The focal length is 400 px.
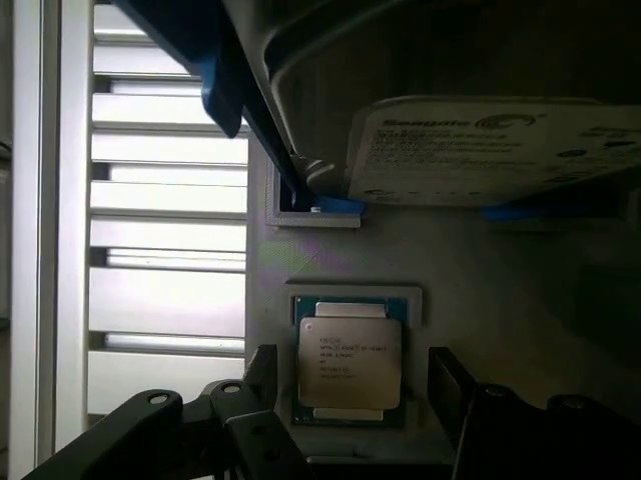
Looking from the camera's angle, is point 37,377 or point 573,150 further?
point 37,377

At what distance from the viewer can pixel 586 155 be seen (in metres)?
0.076

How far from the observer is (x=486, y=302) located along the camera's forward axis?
170 mm

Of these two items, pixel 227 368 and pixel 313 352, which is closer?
pixel 313 352

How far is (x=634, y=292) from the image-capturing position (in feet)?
0.451

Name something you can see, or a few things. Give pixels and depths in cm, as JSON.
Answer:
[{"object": "cpu", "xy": [349, 361], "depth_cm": 16.1}]

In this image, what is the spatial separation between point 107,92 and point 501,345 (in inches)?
8.40

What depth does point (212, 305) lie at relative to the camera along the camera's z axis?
0.597 feet

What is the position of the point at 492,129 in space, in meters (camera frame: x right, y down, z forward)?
(0.027, -0.018, 0.062)

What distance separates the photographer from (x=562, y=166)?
0.085 m

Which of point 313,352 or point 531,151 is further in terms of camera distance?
point 313,352

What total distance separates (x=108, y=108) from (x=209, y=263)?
86 millimetres

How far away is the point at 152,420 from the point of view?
0.086m

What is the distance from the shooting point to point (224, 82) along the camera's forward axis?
0.046m

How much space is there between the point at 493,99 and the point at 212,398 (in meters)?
0.092

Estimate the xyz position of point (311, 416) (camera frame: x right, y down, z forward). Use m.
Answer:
(-0.003, 0.073, 0.168)

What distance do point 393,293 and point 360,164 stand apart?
8.6cm

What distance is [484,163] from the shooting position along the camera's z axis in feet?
0.278
